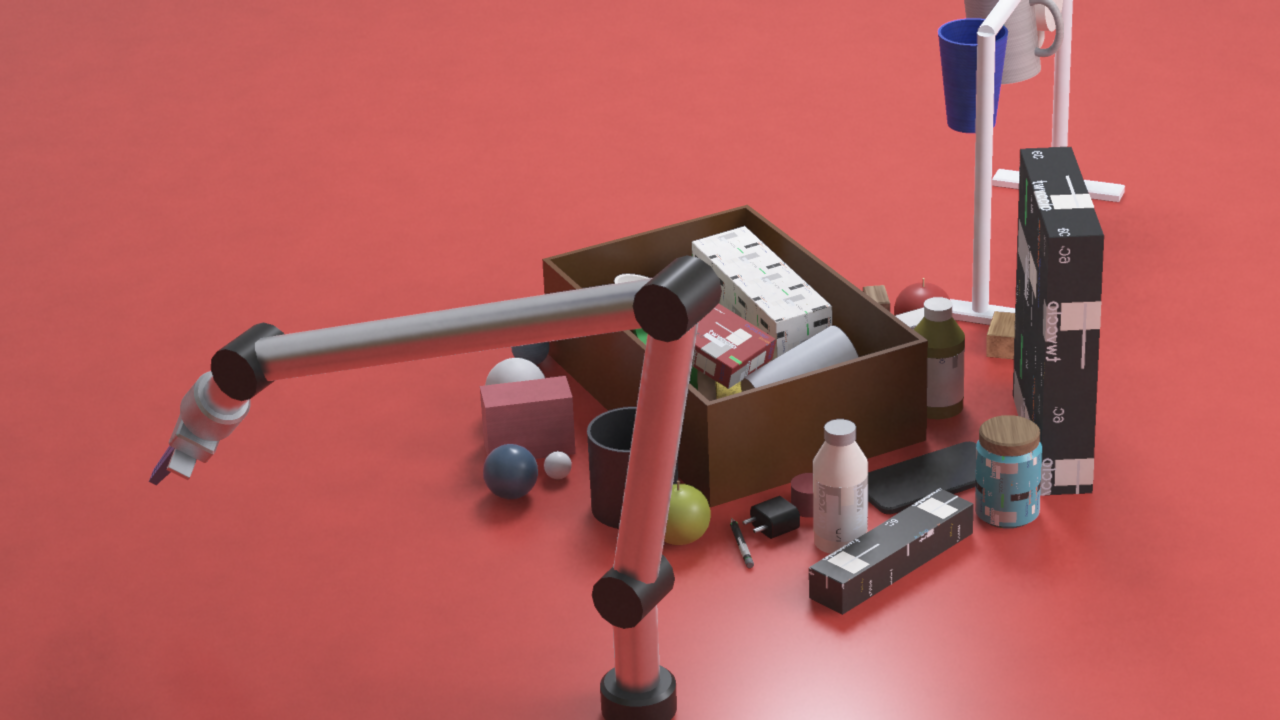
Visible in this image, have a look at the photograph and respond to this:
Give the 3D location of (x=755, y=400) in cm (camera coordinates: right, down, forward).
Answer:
(11.6, 4.1, 286.4)

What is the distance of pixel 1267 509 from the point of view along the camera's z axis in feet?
9.36

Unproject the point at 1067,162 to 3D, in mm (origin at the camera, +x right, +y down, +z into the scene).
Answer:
(436, -201, 2895)

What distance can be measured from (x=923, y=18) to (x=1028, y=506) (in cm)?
134.6

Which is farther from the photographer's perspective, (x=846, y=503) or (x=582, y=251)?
(x=582, y=251)

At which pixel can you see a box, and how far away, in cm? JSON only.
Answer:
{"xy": [730, 347], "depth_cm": 296.0}

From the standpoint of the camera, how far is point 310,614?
9.029 feet

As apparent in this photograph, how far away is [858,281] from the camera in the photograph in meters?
3.32

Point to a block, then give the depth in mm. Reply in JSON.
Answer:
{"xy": [529, 416], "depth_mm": 2967}

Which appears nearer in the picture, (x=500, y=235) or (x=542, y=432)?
(x=542, y=432)

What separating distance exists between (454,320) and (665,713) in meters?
0.41

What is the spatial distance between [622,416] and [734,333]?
16.6cm

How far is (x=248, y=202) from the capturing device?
3.57 meters

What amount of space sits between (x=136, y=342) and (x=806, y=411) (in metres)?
0.83

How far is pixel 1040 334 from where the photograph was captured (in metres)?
2.84

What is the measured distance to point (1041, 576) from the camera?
108.72 inches

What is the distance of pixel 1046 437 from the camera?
285.7 cm

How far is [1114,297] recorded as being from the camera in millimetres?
3260

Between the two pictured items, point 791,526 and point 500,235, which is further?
point 500,235
